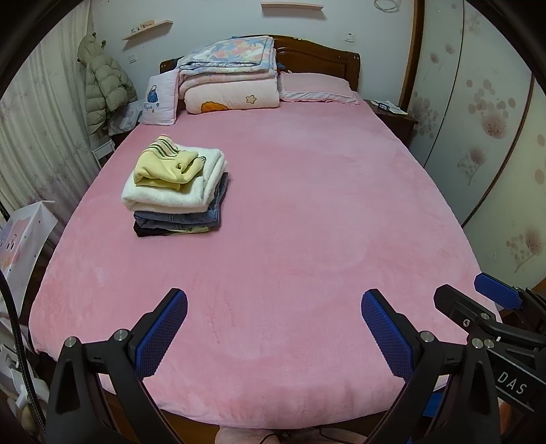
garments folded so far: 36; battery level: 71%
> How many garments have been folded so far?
36 garments
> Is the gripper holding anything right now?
No, nothing
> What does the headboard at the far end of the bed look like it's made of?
Dark brown wood
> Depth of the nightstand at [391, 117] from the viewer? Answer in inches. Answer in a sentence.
Seen from the camera, the nightstand at [391, 117] lies at a depth of 55.7 inches.
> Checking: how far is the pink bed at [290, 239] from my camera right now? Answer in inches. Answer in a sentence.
The image puts the pink bed at [290, 239] at a depth of 23.3 inches.
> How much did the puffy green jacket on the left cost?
Can't tell from the photo
